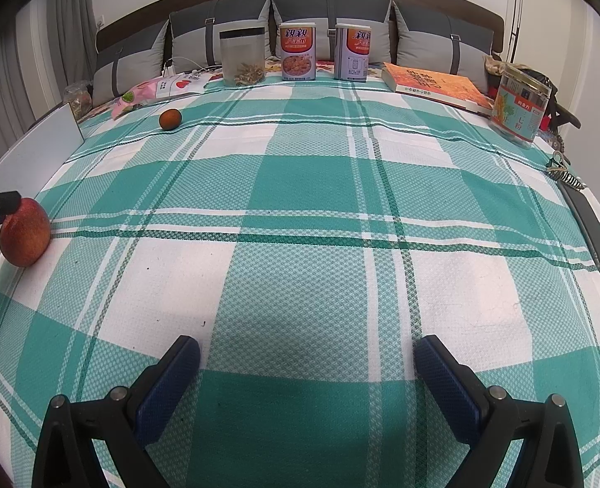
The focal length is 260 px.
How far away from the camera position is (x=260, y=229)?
15.6 centimetres

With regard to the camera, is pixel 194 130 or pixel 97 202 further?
pixel 194 130

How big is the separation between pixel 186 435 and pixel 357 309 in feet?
0.33

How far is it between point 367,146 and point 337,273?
147 millimetres

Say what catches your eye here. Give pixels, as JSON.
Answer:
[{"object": "clear jar", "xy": [243, 57]}]

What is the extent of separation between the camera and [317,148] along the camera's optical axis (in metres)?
0.22

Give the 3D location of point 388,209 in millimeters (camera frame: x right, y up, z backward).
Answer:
(59, 24, -164)

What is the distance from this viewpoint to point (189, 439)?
0.08m

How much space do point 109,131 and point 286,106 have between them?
0.34 meters

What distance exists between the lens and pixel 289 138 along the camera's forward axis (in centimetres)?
23.5

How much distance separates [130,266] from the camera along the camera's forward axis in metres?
0.14

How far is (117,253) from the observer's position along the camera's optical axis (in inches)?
5.78

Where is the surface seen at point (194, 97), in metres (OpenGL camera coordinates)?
(-0.192, 0.270, -0.383)

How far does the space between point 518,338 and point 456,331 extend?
4.7 cm

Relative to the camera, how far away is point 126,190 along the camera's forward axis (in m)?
0.20

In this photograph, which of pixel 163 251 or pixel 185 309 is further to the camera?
pixel 163 251

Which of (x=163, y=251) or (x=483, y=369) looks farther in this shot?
(x=163, y=251)

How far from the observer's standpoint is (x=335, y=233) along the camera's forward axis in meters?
0.15
